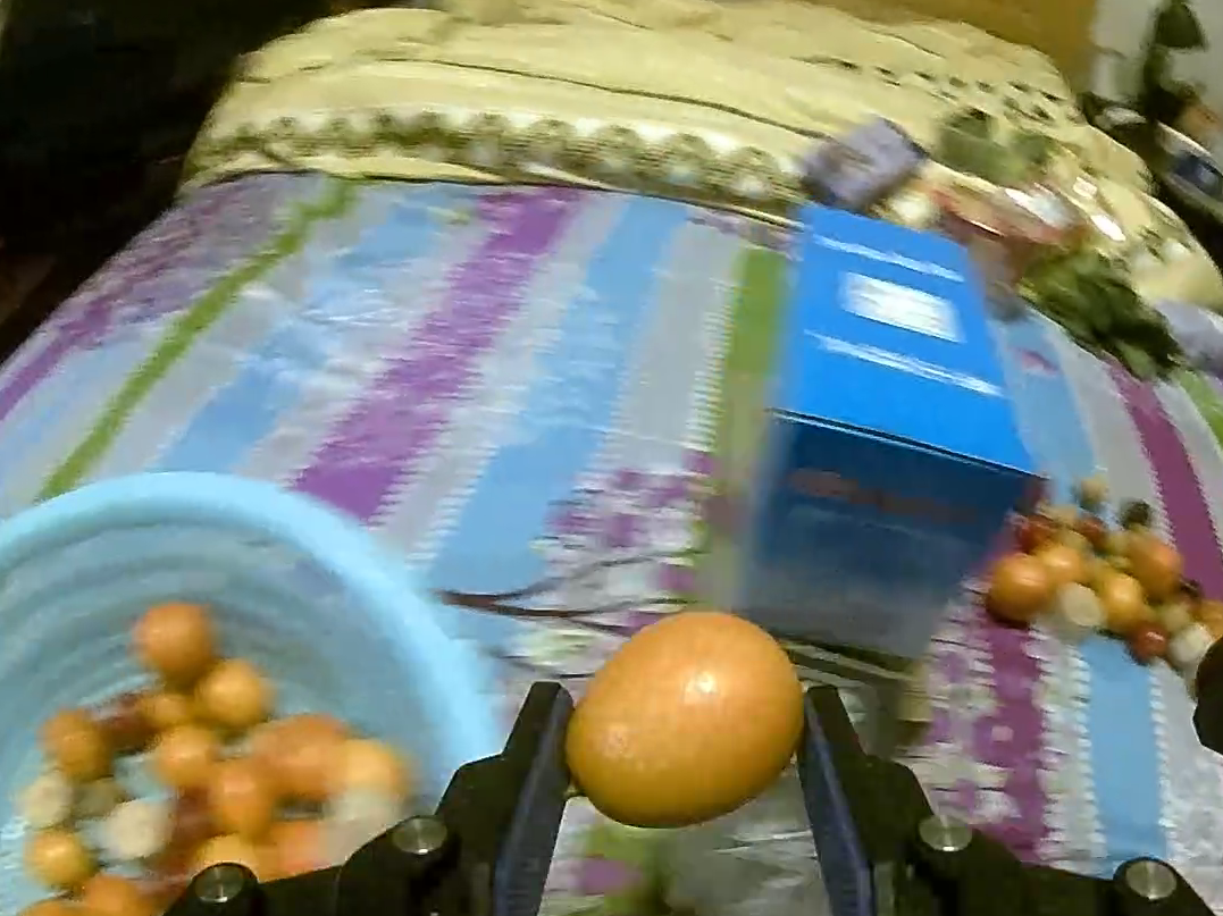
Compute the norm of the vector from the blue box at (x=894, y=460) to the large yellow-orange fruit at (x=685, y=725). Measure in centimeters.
11.9 centimeters
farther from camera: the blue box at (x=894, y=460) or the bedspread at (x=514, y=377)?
the bedspread
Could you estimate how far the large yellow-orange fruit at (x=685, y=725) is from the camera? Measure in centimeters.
10.0 centimeters
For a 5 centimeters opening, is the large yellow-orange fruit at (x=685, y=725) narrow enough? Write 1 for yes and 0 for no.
1
